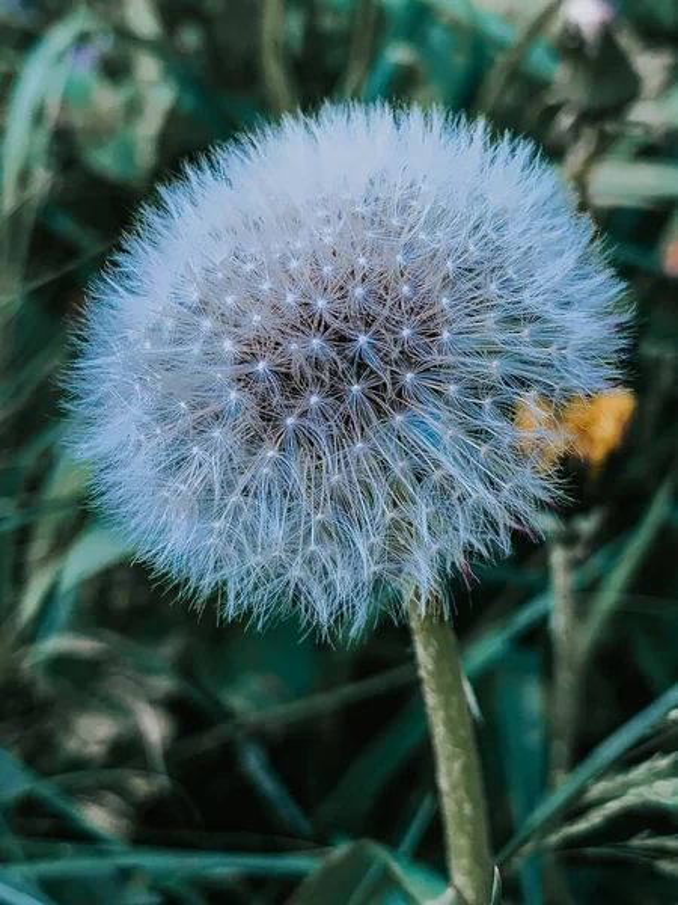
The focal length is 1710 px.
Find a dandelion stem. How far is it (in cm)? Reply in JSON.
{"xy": [454, 754], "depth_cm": 14.5}
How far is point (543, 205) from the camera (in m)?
0.145
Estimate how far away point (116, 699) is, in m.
0.211
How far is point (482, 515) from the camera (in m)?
0.138
